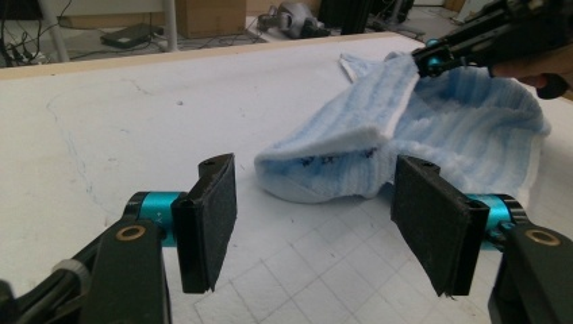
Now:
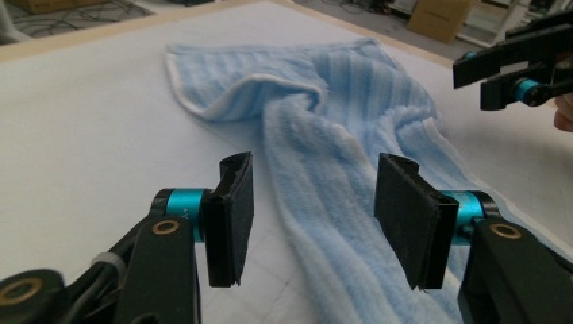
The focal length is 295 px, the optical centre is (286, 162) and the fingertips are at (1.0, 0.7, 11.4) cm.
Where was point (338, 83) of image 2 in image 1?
[463, 90]
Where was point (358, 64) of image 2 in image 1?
[483, 76]
